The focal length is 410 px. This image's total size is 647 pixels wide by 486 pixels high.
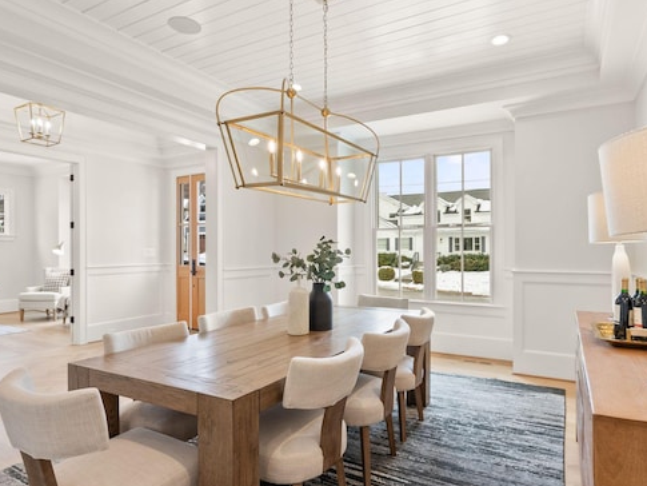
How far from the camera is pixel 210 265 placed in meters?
5.10

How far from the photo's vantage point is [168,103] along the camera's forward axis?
13.6 feet

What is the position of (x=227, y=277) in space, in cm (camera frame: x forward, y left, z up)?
(517, 118, -43)

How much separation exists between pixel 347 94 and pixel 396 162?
125cm

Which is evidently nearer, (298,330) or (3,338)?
(298,330)

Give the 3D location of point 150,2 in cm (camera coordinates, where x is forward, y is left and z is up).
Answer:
(292, 116, 162)

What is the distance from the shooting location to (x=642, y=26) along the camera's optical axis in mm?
2661

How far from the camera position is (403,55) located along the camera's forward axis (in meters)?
3.61

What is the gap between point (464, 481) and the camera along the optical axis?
214cm

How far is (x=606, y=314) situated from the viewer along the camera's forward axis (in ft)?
8.46

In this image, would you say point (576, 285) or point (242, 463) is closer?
point (242, 463)

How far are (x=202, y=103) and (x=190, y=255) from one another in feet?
9.60

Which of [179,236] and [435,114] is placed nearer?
[435,114]

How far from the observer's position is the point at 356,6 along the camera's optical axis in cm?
289

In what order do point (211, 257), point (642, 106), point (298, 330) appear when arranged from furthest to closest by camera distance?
1. point (211, 257)
2. point (642, 106)
3. point (298, 330)

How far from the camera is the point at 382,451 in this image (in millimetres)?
2475

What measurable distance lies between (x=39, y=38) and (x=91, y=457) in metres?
2.84

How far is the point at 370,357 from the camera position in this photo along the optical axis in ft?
6.72

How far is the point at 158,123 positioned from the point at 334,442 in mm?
3612

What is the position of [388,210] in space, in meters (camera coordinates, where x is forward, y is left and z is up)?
(5.49, -0.88, 0.43)

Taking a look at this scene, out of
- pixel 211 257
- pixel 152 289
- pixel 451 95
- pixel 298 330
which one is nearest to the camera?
pixel 298 330

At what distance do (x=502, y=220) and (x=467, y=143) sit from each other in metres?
1.01

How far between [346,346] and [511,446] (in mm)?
1322
